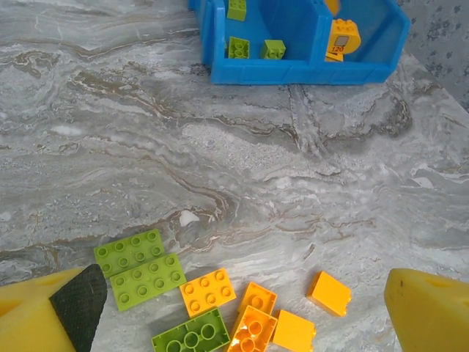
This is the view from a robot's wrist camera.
From the end effector fingertips to the loose bricks it is 0.201 metres.
